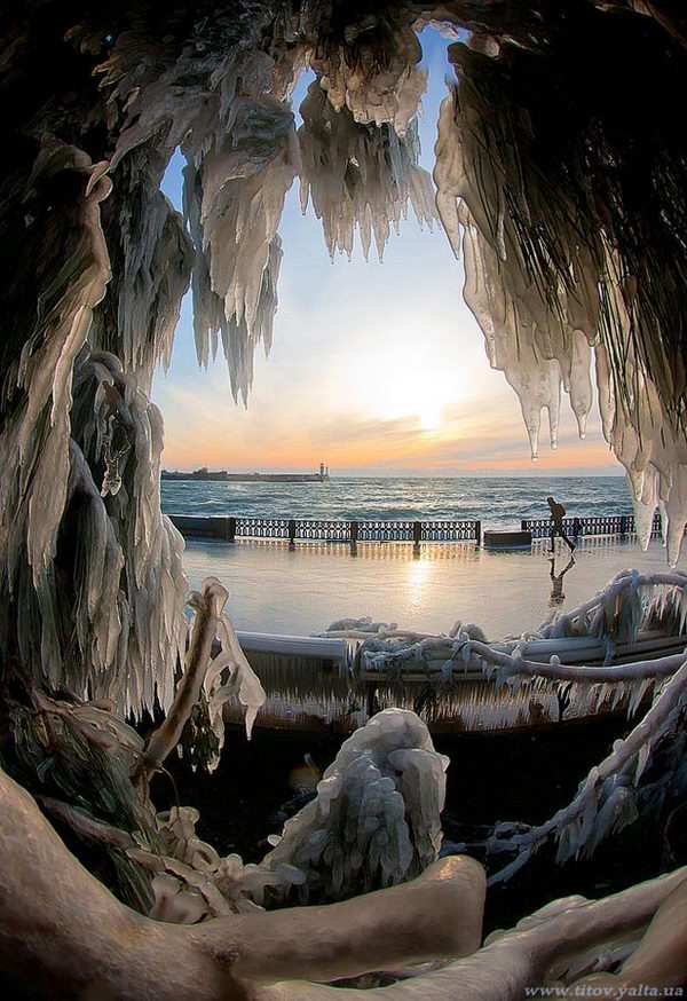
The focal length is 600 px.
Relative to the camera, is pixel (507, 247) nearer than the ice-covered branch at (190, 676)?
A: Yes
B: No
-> A
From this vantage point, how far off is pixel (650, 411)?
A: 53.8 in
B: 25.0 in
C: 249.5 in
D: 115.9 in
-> B
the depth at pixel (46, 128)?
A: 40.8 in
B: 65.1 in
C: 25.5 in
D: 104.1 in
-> C
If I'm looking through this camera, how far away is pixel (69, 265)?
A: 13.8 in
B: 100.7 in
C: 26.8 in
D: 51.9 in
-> C
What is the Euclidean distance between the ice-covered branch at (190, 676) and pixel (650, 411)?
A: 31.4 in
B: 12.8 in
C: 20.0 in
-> A
